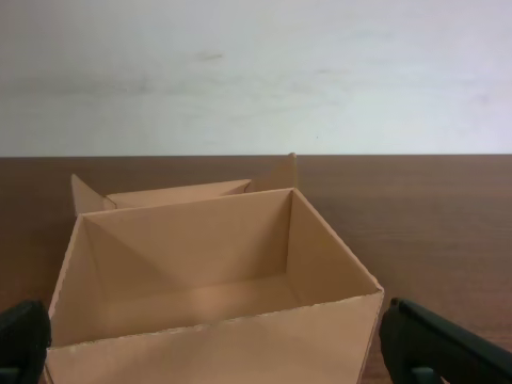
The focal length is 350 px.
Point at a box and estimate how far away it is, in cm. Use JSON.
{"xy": [216, 292], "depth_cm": 34.0}
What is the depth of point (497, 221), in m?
0.422
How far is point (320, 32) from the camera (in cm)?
53.8
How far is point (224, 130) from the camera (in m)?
0.625
